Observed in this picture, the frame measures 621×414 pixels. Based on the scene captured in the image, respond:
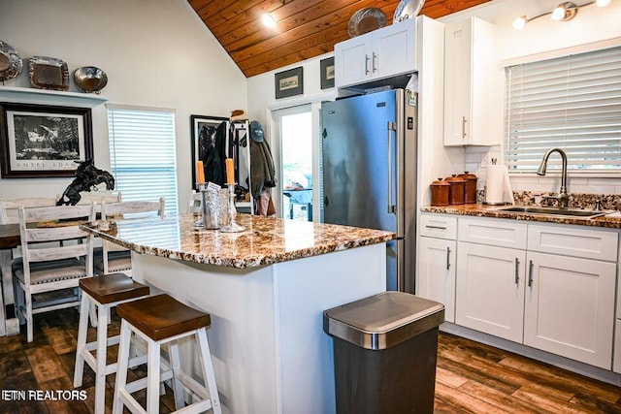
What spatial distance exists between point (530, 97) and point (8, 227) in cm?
411

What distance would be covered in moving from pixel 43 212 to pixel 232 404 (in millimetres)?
1963

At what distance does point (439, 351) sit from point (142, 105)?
3772 mm

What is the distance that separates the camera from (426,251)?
123 inches

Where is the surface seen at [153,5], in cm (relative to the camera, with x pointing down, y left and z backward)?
(-217, 168, -461)

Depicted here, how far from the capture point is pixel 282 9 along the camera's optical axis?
4105 millimetres

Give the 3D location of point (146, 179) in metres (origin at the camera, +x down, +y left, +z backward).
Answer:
(-0.30, 1.80, -4.69)

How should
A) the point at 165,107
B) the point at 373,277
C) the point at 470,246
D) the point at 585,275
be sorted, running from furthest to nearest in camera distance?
1. the point at 165,107
2. the point at 470,246
3. the point at 585,275
4. the point at 373,277

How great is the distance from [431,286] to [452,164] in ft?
3.26

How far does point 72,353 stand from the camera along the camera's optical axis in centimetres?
282

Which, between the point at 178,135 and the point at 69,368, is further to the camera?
the point at 178,135

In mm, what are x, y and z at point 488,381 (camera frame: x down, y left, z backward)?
(971, -990, -2387)

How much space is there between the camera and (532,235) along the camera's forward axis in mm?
2535

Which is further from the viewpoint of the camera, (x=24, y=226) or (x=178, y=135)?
(x=178, y=135)

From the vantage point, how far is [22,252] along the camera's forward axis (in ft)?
9.60

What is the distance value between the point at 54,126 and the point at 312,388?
3.68m

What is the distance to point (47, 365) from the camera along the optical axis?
2.66m

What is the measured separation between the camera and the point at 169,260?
216 centimetres

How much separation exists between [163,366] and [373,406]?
4.11ft

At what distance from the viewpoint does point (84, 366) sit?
2.65 m

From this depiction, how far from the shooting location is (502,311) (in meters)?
2.71

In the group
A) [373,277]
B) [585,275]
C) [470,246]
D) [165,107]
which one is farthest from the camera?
[165,107]
